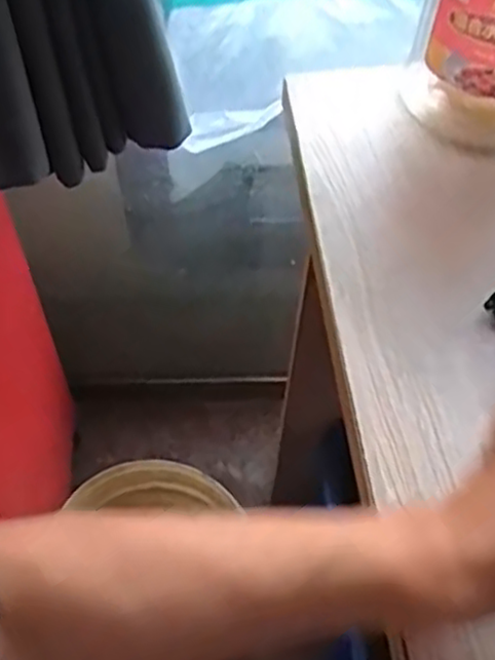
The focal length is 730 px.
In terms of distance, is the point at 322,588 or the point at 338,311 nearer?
the point at 322,588

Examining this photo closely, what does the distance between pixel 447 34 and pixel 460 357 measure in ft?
0.702

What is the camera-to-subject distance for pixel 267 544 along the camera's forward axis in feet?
1.038

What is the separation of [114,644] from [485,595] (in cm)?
15.7

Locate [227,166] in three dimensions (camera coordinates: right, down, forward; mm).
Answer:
(-33, -237, 1110)

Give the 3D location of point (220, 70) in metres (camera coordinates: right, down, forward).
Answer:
(-0.043, -0.367, 1.087)

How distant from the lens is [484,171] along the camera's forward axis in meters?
0.547

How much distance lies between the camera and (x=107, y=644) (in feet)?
1.009

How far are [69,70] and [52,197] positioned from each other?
0.402 metres

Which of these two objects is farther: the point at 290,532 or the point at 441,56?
the point at 441,56

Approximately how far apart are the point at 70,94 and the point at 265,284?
596 millimetres

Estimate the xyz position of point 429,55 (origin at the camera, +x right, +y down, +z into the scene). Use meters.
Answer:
(0.119, -0.181, 0.523)

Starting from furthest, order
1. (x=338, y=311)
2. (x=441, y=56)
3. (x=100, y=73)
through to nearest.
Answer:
(x=100, y=73) > (x=441, y=56) > (x=338, y=311)

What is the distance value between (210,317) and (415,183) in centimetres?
70.0

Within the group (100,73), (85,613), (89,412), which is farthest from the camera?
(89,412)

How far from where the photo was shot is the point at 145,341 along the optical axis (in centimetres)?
121.5

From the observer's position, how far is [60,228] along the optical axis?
1.055m

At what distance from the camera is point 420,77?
22.82 inches

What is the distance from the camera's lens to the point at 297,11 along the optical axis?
1.059m

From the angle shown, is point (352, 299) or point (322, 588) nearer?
point (322, 588)

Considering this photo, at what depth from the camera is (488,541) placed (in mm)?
299

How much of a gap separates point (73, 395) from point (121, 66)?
27.94 inches

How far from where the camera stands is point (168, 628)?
309 millimetres
